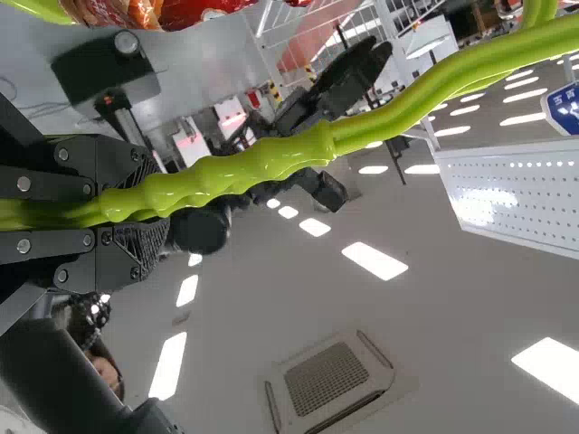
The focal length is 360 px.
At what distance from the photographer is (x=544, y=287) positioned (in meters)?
2.268

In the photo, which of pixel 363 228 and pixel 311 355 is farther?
pixel 363 228

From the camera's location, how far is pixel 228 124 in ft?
18.421

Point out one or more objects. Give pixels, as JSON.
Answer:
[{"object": "basket handle", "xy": [298, 150]}]

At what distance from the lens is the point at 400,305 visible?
2724 millimetres

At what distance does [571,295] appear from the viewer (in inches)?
83.88

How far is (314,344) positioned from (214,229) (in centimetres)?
244.5

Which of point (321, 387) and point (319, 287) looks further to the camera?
point (319, 287)

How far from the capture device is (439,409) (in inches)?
72.13

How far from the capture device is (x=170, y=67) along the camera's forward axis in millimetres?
3298

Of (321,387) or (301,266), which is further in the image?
(301,266)

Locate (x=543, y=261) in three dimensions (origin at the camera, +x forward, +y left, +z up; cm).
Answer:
(248.6, -179.8, -34.2)

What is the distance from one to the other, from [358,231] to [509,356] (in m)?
2.409

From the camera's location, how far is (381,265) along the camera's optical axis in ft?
11.014

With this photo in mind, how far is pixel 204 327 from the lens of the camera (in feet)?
12.330

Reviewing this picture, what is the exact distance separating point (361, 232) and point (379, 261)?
0.770 meters

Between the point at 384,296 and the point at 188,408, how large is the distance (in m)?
1.770

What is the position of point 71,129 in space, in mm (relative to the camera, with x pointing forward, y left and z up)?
(3568, 2206, 850)
